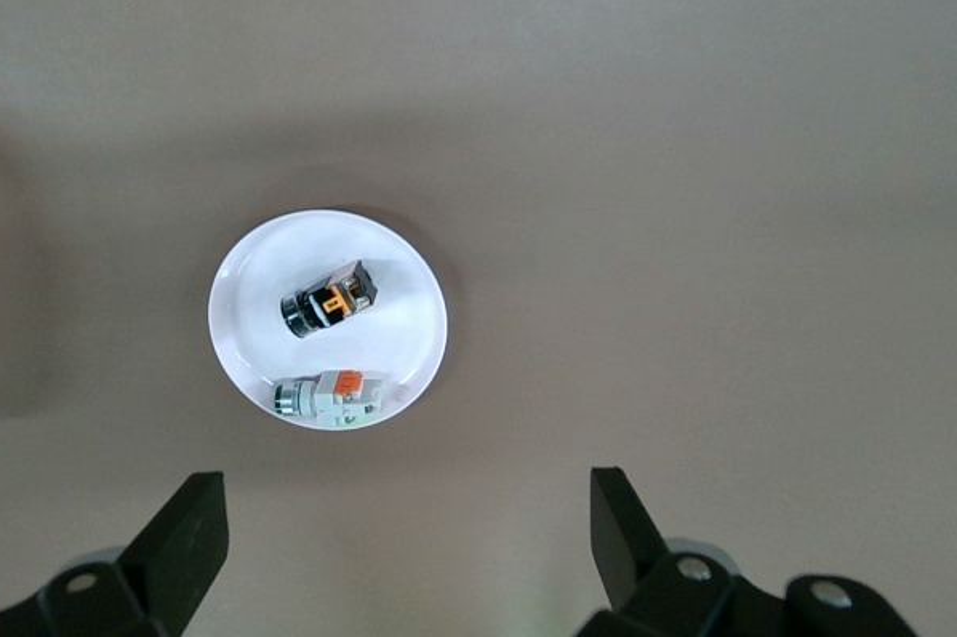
Robot, how far are your fingertips from the plate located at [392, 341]? Answer: 0.336m
